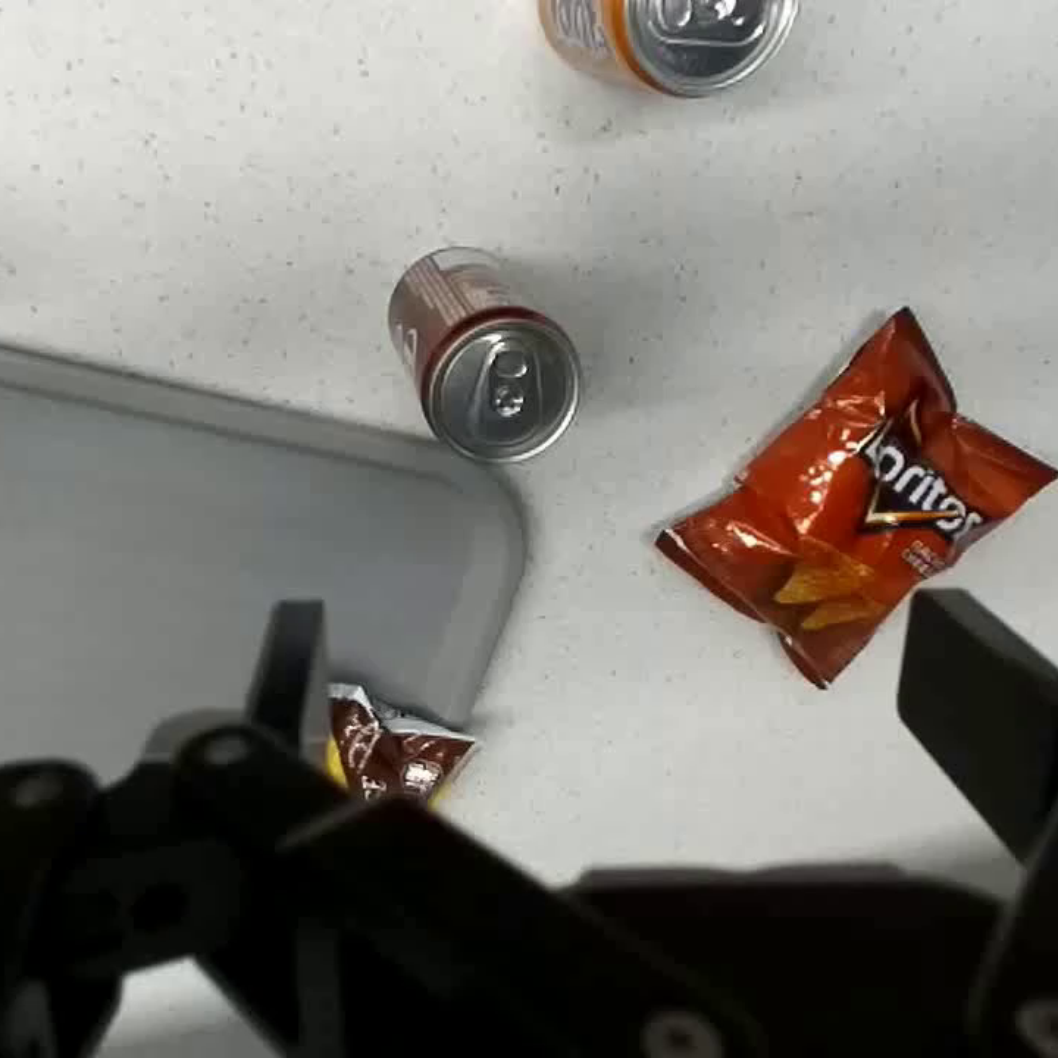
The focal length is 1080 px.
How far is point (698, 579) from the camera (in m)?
0.51
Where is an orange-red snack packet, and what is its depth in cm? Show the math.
Position in the image: (883, 482)
Edge pixels: (740, 610), (956, 413)
Size in the image = √((956 − 740)² + (610 − 413)²) = 292 px
Real size ≈ 13.2 cm
Distance from the camera = focal length × real size / size in the image = 1080 × 13.2 / 292 = 48.8 cm
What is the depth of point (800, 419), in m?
0.49
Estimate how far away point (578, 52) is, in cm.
38.4
